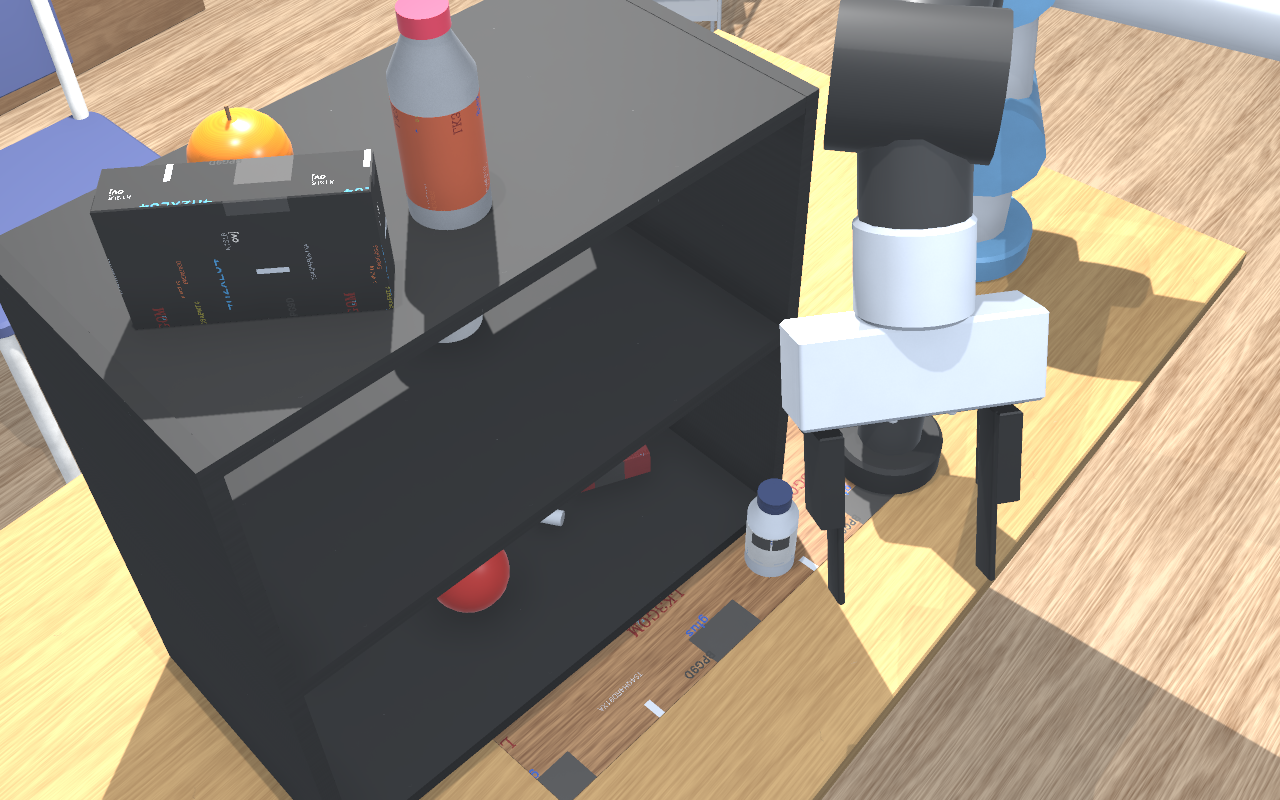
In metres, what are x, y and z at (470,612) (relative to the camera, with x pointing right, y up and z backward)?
(-0.145, -0.181, -1.165)

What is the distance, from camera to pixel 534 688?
1128 mm

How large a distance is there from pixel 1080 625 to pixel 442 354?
1.50 meters

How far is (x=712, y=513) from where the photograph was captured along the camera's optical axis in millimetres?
1252

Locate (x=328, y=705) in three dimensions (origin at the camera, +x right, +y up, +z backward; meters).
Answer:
(-0.255, -0.250, -1.120)

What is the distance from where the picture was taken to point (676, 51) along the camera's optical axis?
97.8 centimetres

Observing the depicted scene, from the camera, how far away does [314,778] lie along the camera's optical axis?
94.9 cm

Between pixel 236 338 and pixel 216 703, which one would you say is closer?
pixel 236 338

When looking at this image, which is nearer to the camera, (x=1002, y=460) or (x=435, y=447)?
(x=1002, y=460)

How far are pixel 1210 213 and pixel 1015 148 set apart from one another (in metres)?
1.81

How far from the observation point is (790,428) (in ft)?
4.40

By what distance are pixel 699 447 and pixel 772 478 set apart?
139mm

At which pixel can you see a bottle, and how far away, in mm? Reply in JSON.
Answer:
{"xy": [438, 119], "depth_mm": 785}

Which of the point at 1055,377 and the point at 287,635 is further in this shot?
the point at 1055,377

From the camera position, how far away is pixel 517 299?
3.698ft

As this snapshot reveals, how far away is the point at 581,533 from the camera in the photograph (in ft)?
4.06

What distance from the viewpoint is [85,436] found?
0.90 metres

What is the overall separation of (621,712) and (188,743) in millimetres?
354
